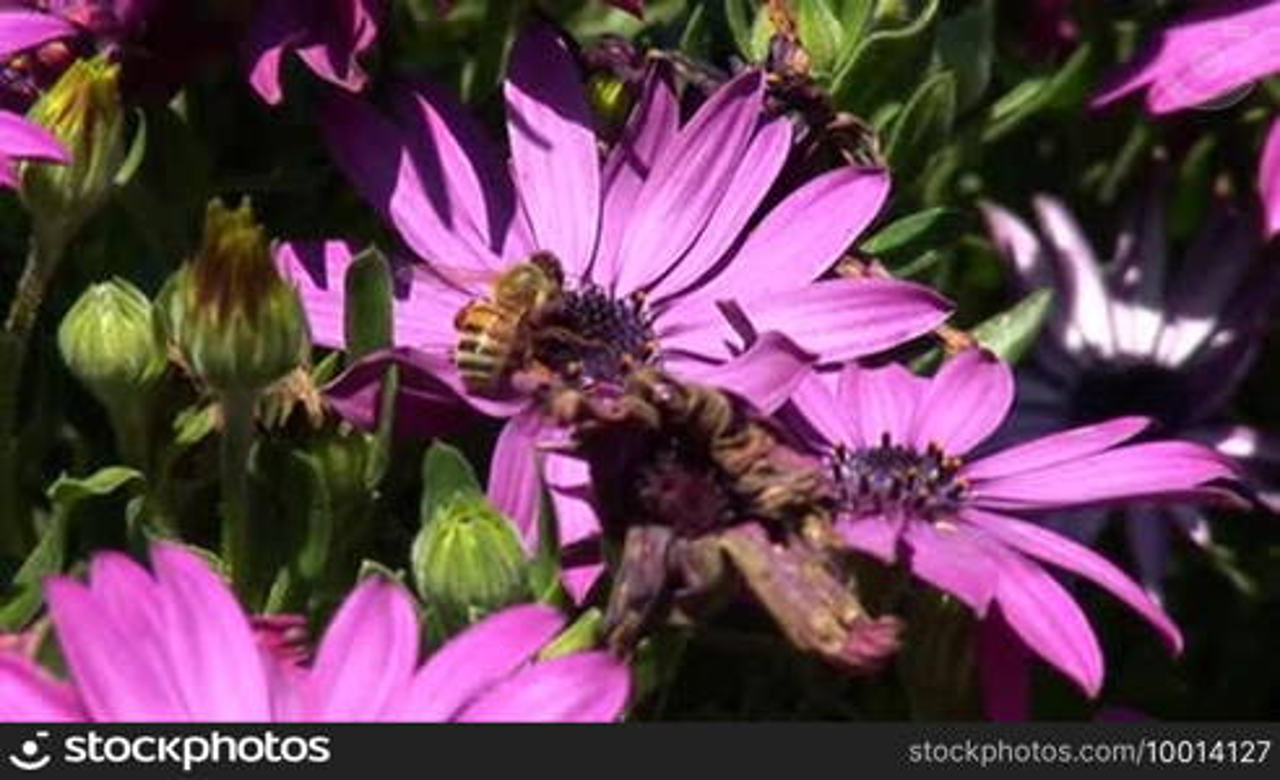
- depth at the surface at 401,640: 40.2 centimeters
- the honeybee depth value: 45.0 centimeters
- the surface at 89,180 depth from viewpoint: 45.2 centimeters
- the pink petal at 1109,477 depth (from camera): 44.9 centimeters
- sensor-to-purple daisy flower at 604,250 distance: 48.1 centimeters
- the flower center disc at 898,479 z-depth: 45.4 centimeters
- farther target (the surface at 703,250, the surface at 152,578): the surface at 703,250
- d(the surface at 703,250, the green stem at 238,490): 5.9 centimeters
